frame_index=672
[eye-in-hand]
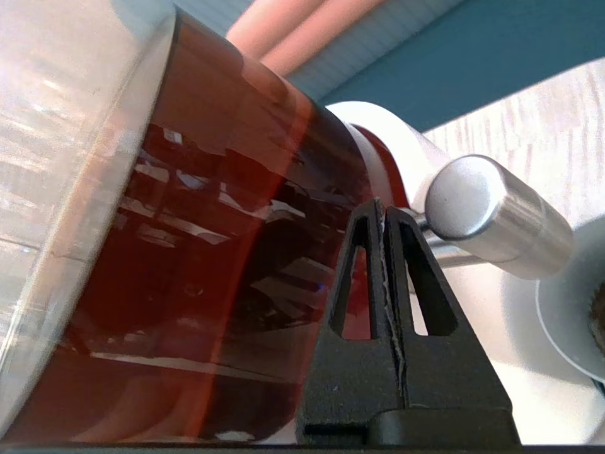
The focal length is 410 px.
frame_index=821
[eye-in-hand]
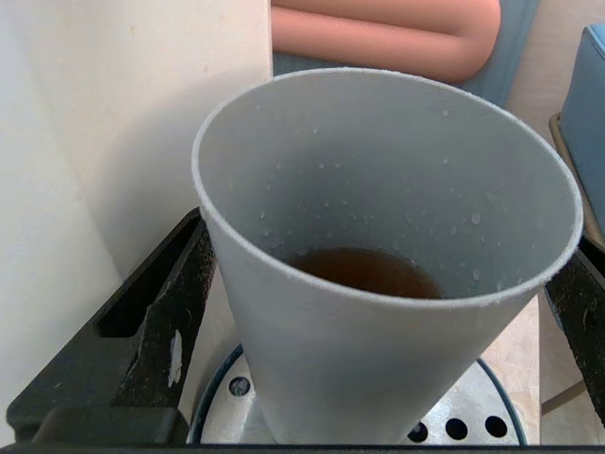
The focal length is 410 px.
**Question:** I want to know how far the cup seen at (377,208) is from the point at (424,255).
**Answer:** about 19 mm

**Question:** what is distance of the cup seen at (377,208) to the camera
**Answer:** about 115 mm

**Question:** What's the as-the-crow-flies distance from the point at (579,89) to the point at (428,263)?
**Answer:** about 768 mm

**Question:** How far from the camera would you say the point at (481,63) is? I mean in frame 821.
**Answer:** about 853 mm

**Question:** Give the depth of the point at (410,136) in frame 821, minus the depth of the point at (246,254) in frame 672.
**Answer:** -24 mm

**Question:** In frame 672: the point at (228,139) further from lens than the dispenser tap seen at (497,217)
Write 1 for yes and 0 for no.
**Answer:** 1

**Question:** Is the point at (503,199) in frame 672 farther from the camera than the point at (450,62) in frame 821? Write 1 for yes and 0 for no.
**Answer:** 0

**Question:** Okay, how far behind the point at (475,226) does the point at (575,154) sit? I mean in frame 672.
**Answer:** about 249 mm

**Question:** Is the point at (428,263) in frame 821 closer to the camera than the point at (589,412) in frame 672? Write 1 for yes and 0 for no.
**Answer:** 1

